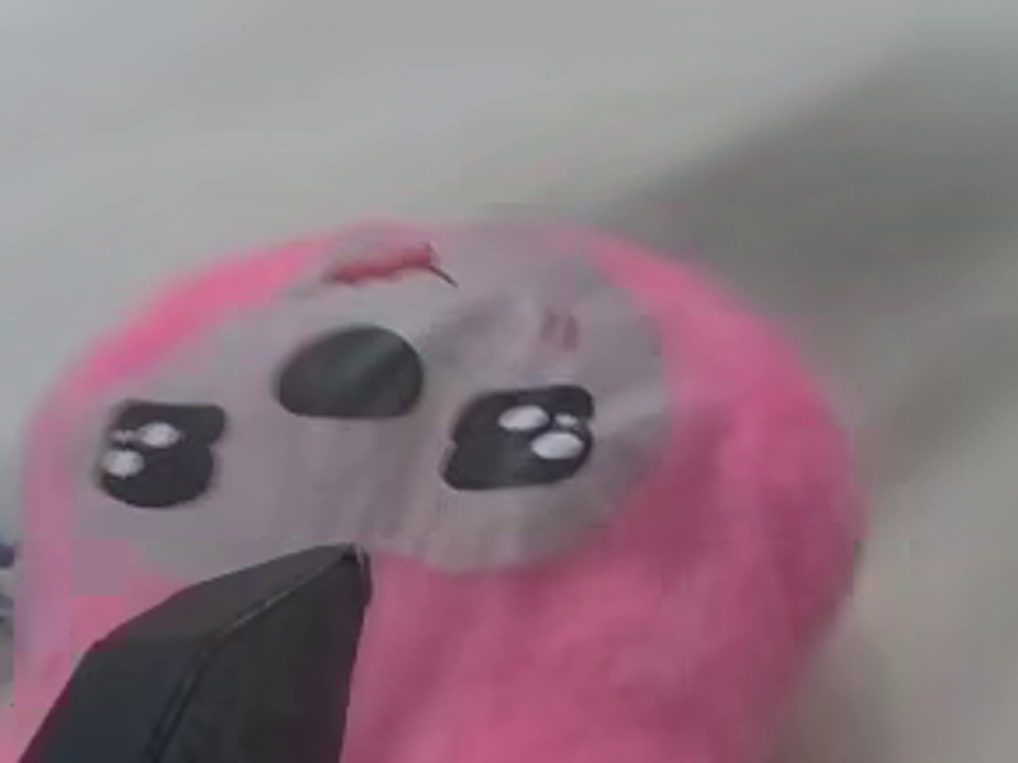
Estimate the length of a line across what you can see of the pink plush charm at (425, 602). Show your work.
Real span ≈ 9.0 cm
Opposite edges: (30, 458), (776, 731)
Apparent span = √((776 - 30)² + (731 - 458)²) = 794 px
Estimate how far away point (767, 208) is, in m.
0.298
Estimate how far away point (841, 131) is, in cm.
33.6
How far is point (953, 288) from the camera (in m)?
0.280
